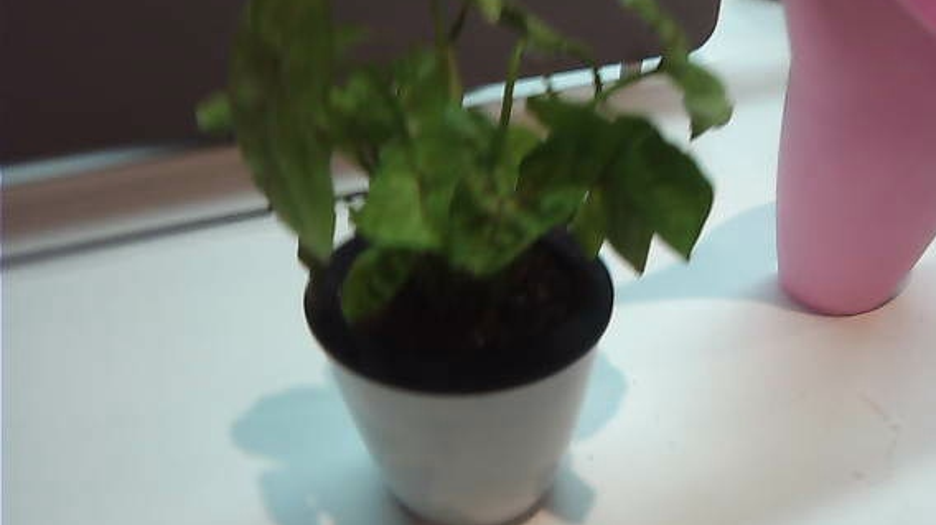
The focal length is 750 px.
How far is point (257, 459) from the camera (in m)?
0.415
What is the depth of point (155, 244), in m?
0.572
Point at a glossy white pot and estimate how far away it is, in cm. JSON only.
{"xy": [467, 435], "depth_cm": 30.2}
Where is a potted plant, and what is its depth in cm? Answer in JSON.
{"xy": [458, 315], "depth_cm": 32.3}
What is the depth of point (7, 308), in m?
0.510
